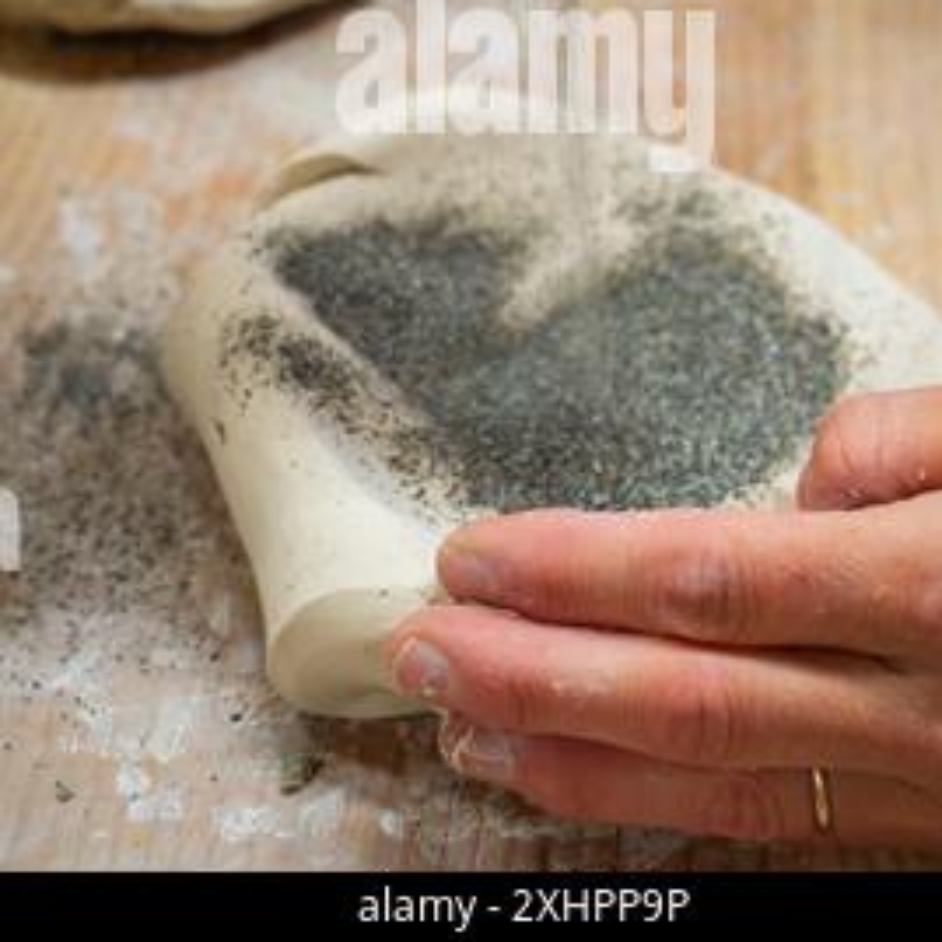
In this picture, how far from the camera is the lump of clay at (509, 362)?
About 52.9 centimeters.
What's the range from the camera to the point at (544, 173)?
Roughly 56.6 centimeters from the viewpoint.
Tell me the distance between the camera and the point at (709, 75).
Somewhere near 64.7 centimeters.
how far between the point at (709, 75) and the lump of clay at (509, 362)
My estimate is 13.5 centimeters.
Let me know the depth of the point at (47, 54).
That's 66.1 centimeters.
If I'm looking through this camera, how far away is the point at (786, 551)?
About 44.5 centimeters from the camera.
